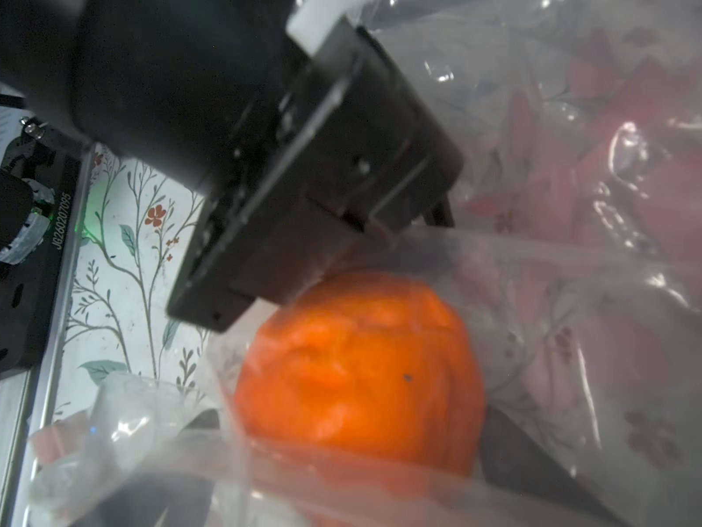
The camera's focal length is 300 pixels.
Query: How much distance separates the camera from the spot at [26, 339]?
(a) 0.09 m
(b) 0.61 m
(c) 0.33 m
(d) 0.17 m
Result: d
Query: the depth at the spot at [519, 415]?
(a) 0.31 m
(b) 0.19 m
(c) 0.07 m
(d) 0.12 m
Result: d
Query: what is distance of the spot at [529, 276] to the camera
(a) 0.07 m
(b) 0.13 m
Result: b
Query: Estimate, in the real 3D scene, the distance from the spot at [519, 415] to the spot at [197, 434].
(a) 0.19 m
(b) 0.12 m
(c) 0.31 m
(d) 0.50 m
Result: b
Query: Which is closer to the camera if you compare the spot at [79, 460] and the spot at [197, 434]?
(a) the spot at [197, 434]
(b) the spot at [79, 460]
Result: a
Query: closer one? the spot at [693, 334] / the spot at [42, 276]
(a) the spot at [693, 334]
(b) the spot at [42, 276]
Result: a
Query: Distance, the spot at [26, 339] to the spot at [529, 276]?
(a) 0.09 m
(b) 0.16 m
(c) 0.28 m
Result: c
